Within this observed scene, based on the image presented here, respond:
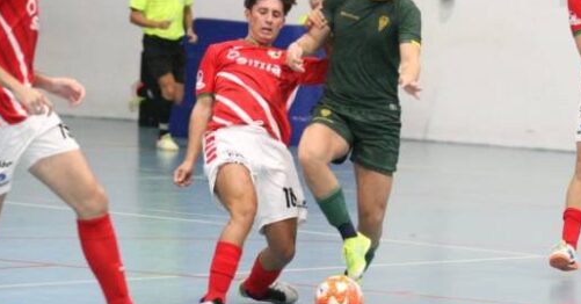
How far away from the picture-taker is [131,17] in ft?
82.3

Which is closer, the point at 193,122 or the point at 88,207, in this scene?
the point at 88,207

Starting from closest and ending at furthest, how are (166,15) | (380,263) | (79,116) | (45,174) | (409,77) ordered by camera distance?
1. (45,174)
2. (409,77)
3. (380,263)
4. (166,15)
5. (79,116)

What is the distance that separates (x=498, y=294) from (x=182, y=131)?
656 inches

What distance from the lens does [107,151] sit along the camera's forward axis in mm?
23817

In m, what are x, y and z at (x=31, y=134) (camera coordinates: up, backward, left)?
(0.07, -8.62, 0.98)

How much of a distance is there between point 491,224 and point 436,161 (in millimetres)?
7848

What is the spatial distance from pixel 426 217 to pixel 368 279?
4272mm

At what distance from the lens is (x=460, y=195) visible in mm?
18993

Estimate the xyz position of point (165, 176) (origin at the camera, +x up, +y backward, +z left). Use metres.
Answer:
(-0.22, -20.04, 1.10)

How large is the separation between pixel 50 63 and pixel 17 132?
2540cm

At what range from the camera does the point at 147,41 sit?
25448 millimetres

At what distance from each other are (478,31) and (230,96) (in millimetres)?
17361

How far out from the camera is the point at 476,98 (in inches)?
1102

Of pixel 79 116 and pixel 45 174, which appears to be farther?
pixel 79 116

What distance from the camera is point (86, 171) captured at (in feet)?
28.6

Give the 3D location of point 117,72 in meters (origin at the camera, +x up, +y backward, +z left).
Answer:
(1.13, -32.58, 2.47)

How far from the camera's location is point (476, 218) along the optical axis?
16.6 metres

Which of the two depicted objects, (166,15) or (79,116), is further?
(79,116)

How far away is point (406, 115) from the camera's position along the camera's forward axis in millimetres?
29007

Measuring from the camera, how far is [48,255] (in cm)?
1296

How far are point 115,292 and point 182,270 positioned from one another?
3579 mm

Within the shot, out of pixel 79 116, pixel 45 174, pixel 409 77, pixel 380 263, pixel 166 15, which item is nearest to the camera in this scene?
pixel 45 174
